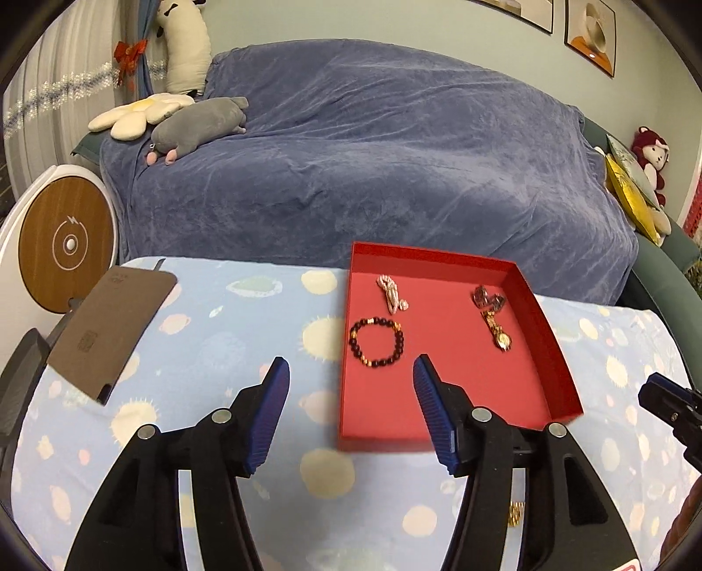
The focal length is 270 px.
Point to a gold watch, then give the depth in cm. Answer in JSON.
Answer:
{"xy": [497, 330], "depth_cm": 30.3}

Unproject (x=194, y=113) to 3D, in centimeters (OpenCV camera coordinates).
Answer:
(-57.9, -66.5, 70.4)

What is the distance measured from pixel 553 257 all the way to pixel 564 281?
4.64 inches

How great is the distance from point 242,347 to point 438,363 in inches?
8.33

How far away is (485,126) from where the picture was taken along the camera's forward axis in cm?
89.0

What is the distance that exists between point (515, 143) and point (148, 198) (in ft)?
4.840

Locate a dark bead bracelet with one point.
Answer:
(376, 341)

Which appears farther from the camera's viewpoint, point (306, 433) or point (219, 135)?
point (219, 135)

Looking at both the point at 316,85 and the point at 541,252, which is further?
the point at 316,85

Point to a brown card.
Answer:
[110, 327]

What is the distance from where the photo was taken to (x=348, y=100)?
88.3 centimetres

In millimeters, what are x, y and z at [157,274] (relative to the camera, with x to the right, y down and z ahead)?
(-279, -30, 315)

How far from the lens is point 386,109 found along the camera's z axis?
881mm

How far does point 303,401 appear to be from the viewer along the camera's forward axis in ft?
0.774

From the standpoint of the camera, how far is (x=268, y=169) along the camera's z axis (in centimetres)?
69.7

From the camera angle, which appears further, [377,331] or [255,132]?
[255,132]

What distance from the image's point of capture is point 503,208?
69.8cm

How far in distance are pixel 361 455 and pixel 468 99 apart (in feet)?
4.195

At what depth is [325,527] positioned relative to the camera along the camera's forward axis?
6.07 inches

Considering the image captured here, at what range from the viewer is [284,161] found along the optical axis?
70.9 cm

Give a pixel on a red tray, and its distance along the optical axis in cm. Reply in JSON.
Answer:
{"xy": [557, 356], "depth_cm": 23.4}

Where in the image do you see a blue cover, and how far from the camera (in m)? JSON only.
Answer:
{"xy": [373, 145], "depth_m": 0.842}
